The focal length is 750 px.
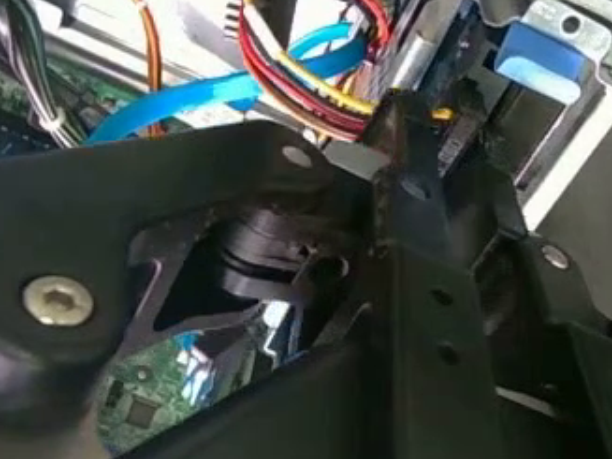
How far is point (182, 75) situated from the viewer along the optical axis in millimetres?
314

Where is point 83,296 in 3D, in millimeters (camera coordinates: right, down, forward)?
(-21, 6, 73)

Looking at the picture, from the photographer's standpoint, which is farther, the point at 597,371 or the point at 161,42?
the point at 161,42

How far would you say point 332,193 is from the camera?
11.0 centimetres

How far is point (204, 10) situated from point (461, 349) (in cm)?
24.9

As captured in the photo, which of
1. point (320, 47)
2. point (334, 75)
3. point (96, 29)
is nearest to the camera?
point (334, 75)

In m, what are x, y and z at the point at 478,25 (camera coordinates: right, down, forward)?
(0.035, -0.041, 0.145)

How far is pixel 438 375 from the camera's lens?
0.254 feet

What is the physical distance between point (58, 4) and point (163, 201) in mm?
246

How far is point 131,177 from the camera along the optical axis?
0.091 metres

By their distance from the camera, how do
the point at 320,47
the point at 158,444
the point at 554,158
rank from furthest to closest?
the point at 320,47
the point at 554,158
the point at 158,444

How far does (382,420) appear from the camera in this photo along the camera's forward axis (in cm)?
7.3

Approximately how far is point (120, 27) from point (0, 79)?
0.055 meters

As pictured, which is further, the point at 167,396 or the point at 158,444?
the point at 167,396

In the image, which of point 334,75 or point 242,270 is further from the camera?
point 334,75

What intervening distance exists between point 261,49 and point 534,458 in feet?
0.333

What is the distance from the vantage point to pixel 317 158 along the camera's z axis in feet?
0.371

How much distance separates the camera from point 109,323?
2.84 inches

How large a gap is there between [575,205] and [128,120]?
17.0 centimetres

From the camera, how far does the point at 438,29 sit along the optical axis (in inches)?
5.78

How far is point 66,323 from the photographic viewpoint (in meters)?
0.070

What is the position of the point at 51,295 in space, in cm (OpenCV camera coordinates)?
(-2.3, 0.6, 7.2)

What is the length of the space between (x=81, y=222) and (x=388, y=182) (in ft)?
0.164
